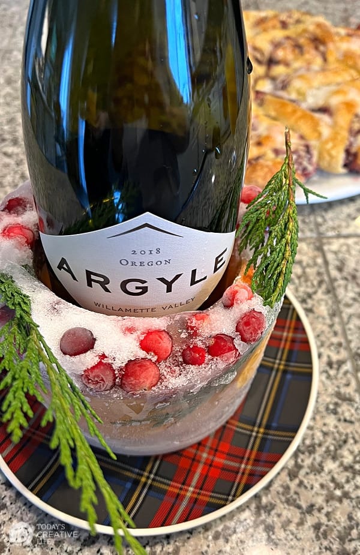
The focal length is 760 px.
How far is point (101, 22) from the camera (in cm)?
33.5
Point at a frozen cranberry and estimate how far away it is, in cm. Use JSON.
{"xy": [140, 375], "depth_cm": 33.7}
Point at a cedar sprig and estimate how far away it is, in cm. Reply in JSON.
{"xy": [273, 231], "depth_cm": 37.5}
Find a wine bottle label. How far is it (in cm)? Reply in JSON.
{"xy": [139, 266], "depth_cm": 34.9}
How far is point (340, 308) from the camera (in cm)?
50.3
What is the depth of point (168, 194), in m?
0.35
